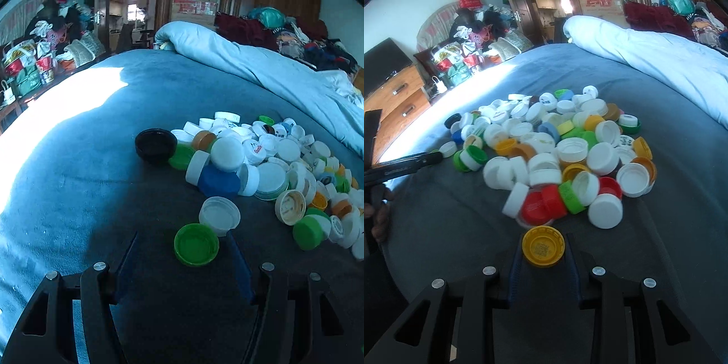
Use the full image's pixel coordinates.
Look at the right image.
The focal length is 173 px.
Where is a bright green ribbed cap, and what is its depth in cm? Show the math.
Position in the image: (570, 197)
Endpoints: (562, 183), (578, 212)
Apparent size = sqrt((578 - 562)^2 + (212 - 183)^2) = 33 px
Real size: about 2.8 cm
Distance from the camera = focal length * real size / apparent size = 173 * 2.8 / 33 = 14.7 cm
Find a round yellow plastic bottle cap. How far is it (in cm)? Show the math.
Position in the image: (544, 246)
Endpoints: (543, 225), (543, 267)
Apparent size = 267 - 225 = 42 px
Real size: about 2.7 cm
Distance from the camera = focal length * real size / apparent size = 173 * 2.7 / 42 = 11.1 cm
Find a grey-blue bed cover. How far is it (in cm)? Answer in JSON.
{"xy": [684, 156], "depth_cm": 16.8}
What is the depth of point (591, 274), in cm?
7.2
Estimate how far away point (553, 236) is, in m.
0.107
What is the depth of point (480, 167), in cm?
20.6
